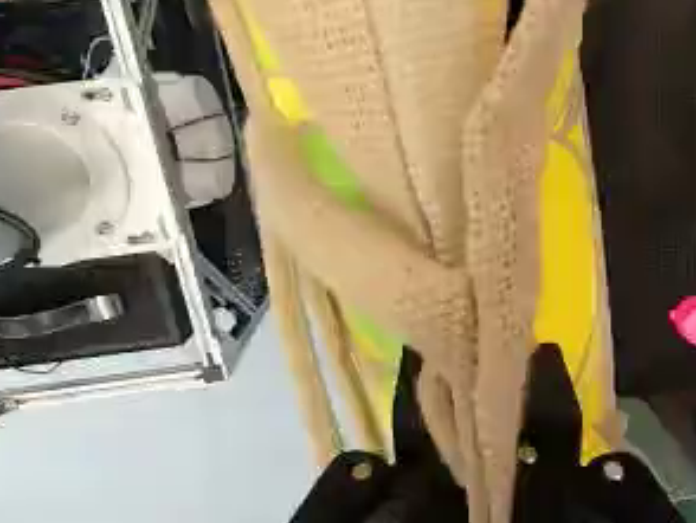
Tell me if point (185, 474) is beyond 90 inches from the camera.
no
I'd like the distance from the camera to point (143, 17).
about 25.7 inches
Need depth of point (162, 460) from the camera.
about 56.5 inches
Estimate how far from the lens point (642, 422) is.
about 22.2 inches
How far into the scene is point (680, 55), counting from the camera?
about 18.3 inches
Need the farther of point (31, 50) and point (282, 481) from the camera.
point (282, 481)
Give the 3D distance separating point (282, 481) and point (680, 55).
about 50.0 inches
